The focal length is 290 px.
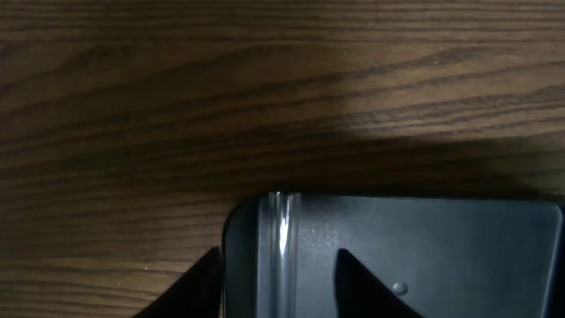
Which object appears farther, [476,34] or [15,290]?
[15,290]

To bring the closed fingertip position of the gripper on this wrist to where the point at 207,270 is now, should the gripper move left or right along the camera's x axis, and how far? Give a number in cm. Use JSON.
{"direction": "left", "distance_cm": 2.2}

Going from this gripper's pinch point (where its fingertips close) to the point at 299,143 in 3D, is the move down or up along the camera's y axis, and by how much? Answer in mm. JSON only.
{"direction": "up", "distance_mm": 45}

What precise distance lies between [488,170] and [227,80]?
0.146 meters

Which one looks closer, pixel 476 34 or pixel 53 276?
pixel 476 34

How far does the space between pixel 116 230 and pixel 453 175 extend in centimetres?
19.0

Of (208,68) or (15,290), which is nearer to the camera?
(208,68)

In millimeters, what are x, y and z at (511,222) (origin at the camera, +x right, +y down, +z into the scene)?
(125, 33, 151)

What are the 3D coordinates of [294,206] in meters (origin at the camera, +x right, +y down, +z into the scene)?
(0.009, 0.025, 0.152)

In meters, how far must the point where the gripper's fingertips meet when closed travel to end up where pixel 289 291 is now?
0.071

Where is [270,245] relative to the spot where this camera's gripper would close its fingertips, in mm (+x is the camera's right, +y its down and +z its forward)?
(-4, 10, 58)

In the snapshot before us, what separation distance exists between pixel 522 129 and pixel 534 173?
0.025m

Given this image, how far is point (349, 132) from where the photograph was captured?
5.91 inches

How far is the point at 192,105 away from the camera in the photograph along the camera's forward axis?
15.2 centimetres

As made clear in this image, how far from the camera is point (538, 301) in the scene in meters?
0.156

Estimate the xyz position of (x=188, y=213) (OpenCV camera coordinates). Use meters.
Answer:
(-0.050, 0.030, 0.161)

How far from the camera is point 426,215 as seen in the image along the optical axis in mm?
151

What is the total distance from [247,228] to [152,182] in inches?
2.32

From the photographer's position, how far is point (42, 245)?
0.166m

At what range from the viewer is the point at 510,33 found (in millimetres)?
144

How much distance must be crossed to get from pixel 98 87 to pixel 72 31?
3.2 cm

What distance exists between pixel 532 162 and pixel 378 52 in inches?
3.98

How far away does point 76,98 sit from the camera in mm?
154

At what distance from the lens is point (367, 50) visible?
0.479ft

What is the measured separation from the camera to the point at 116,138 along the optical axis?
156 millimetres
